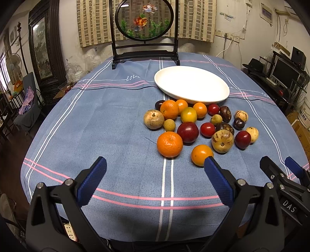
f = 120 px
The real-world width of the larger mandarin @ (170, 144) is close to 4.5 cm.
The real-world width of the brown round fruit @ (154, 119) is close to 4.4 cm.
In camera coordinates, the brown round fruit @ (154, 119) has a depth of 24.1 cm.
